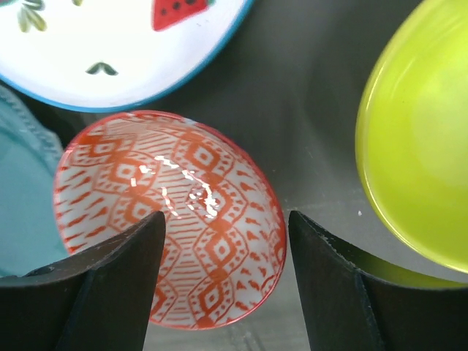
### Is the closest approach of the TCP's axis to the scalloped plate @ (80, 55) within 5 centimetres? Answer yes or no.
no

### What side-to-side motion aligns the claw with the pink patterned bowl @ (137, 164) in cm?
left: 5.2

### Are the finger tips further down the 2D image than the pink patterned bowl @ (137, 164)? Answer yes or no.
yes

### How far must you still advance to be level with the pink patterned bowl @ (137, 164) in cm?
3.3

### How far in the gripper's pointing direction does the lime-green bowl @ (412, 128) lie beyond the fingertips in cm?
1.8

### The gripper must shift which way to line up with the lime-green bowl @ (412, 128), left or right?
right

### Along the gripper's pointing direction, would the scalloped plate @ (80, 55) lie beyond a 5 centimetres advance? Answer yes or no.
yes

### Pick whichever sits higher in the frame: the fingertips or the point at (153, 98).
the point at (153, 98)

